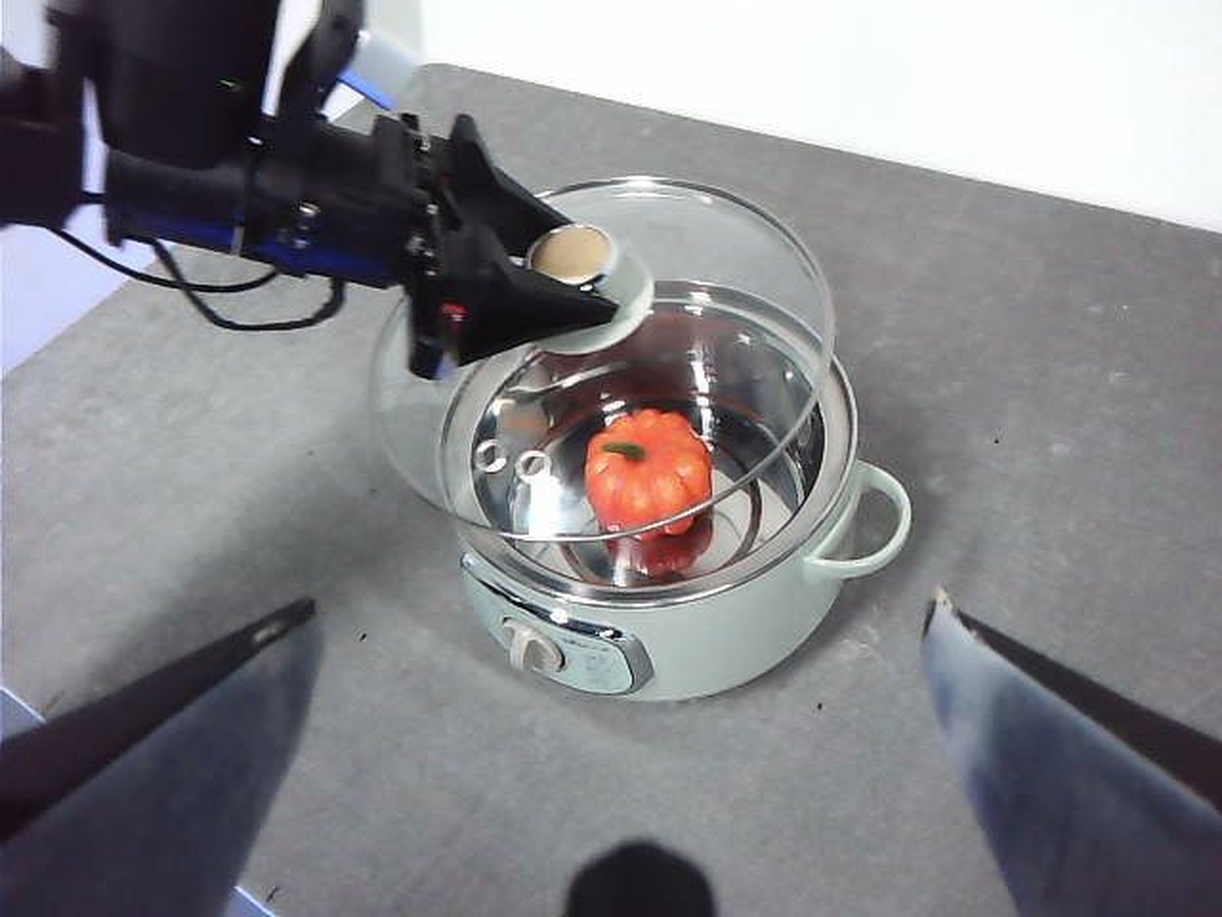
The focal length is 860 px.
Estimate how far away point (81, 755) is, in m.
0.082
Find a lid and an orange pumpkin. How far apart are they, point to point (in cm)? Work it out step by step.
Lid: at (728, 352), depth: about 54.1 cm
Orange pumpkin: at (646, 463), depth: about 50.7 cm
Offset in the image plane: about 8.7 cm
Depth offset = 54.1 - 50.7 = 3.4 cm
Straight-line distance = sqrt(offset in the image plane^2 + depth offset^2) = sqrt(8.7^2 + 3.4^2) = 9.3 cm
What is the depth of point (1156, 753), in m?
0.087
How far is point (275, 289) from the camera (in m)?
0.823
